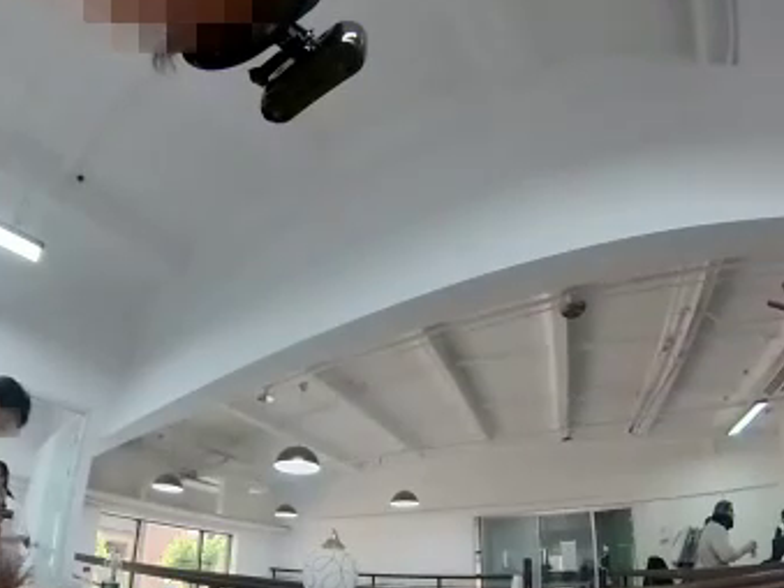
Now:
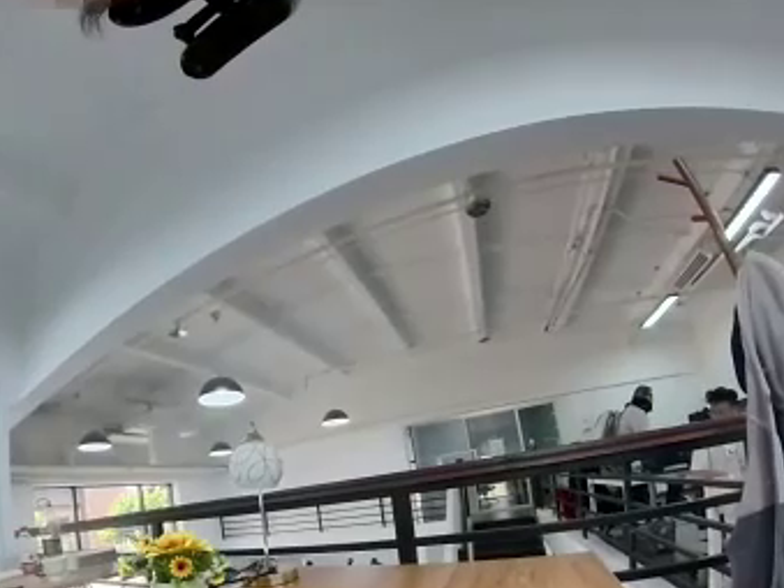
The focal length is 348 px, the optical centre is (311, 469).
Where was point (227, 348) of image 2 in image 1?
[309, 416]
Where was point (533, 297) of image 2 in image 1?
[619, 398]
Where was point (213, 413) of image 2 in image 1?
[286, 477]
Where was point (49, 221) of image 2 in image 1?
[163, 276]
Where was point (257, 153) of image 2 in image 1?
[365, 244]
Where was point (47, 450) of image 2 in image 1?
[123, 481]
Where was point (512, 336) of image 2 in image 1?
[594, 436]
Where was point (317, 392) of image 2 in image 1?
[391, 470]
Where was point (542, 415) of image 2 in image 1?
[618, 520]
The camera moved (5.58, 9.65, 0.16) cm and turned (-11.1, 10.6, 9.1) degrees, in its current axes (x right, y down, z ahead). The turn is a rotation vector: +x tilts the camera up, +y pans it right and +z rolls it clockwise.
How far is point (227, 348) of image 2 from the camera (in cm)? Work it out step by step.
Same point in image 1: (309, 416)
Lens distortion: small
With the camera's turn undone = (309, 416) rotated by (11.1, -10.6, -9.1) degrees = (227, 349)
Disparity in y = 349 − 348 = 1 px, too small to triangulate
Depth ≈ 511.5 cm
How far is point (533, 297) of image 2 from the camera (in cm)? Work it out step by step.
Same point in image 1: (619, 398)
Lens distortion: too large to triangulate
Depth ≈ 431.0 cm
